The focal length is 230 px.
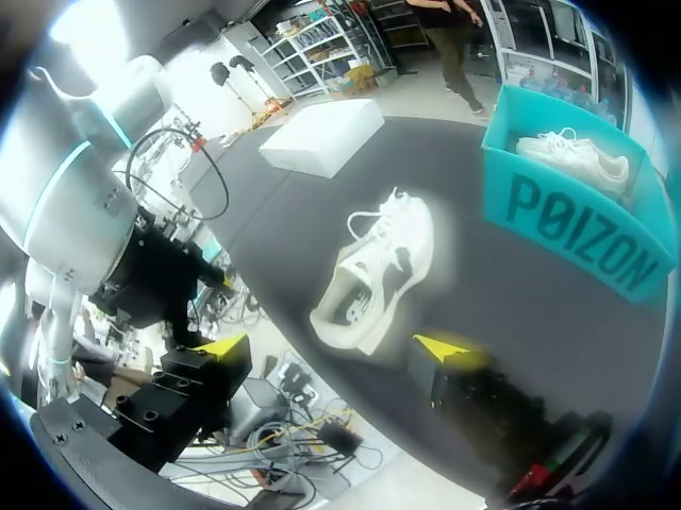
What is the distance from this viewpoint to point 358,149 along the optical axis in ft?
2.00

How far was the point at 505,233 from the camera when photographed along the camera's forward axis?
30.6 centimetres

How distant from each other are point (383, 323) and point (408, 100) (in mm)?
2760

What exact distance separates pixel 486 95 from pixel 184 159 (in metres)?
4.70

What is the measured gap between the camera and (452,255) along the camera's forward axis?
0.34 meters

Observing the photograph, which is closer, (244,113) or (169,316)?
(169,316)

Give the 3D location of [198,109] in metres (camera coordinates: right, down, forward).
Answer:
(-2.579, -2.840, 3.033)

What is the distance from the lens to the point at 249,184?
87.3cm

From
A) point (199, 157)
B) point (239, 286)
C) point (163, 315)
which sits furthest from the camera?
point (199, 157)

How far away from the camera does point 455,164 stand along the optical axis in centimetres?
42.3

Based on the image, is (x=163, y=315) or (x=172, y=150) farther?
(x=172, y=150)

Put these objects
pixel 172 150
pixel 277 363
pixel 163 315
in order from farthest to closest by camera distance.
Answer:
1. pixel 172 150
2. pixel 277 363
3. pixel 163 315

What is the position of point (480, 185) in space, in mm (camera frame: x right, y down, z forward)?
(302, -148, 371)

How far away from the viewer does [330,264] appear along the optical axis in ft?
1.50

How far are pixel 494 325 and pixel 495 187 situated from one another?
20.8 cm

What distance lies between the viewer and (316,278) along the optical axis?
0.46 meters

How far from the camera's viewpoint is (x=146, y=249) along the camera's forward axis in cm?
13.9

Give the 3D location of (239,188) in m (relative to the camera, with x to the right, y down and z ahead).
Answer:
(-0.413, -0.308, 0.905)

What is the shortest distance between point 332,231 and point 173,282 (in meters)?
0.37

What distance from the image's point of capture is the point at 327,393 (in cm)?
92.7

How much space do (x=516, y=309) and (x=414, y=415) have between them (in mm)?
219

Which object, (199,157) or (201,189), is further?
(199,157)

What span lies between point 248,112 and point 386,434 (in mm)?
5168
